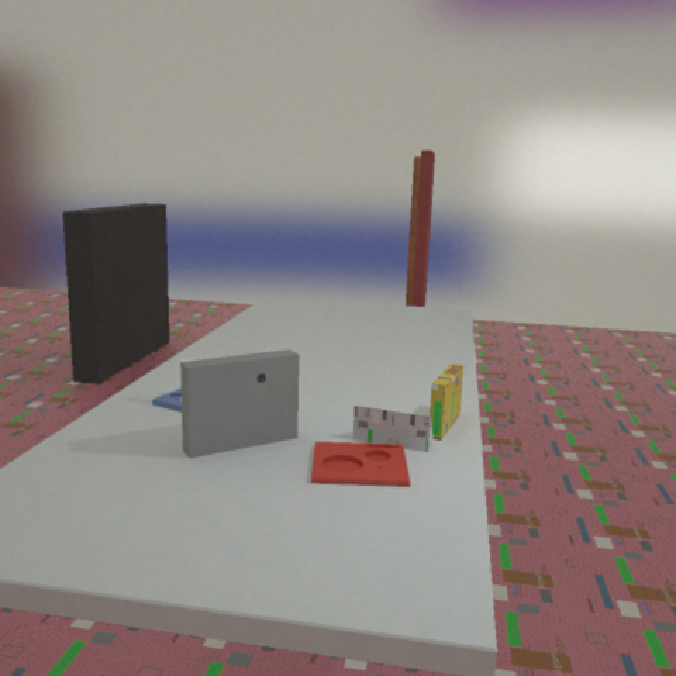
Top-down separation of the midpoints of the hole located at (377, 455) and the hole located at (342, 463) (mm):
54
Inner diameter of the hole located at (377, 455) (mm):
34
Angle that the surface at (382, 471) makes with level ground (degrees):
0
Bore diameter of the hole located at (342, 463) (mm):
53
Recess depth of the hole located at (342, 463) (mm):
7
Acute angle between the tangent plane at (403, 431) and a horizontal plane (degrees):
90
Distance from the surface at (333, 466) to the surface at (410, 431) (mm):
125
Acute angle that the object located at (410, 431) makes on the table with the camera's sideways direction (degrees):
20
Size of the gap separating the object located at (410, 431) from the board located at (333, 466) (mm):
6
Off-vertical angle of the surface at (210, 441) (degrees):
0
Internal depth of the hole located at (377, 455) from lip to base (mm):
7
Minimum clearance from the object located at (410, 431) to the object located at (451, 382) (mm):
11
